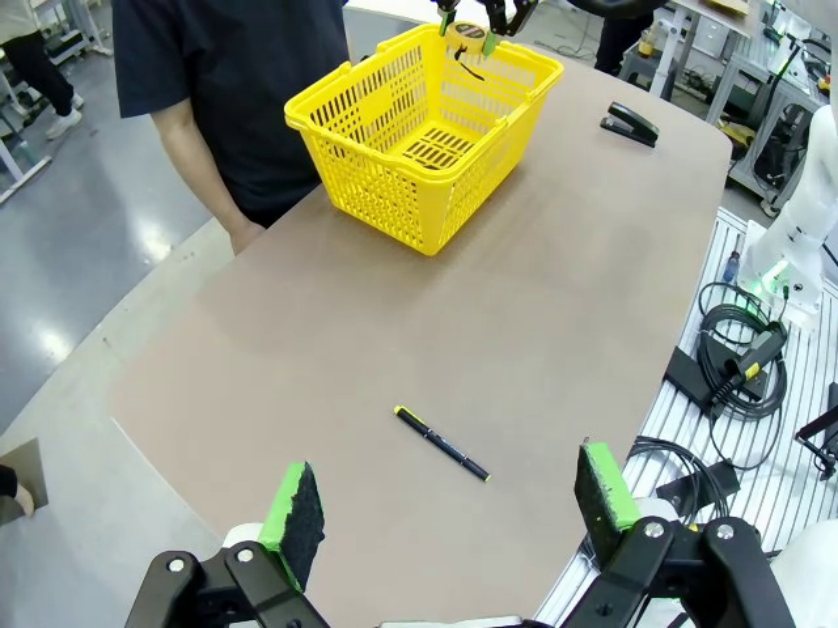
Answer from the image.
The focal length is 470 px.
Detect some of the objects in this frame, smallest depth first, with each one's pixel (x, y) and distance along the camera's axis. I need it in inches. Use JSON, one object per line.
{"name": "yellow plastic basket", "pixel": [409, 140], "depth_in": 31.2}
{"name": "black stapler", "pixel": [622, 121], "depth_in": 32.0}

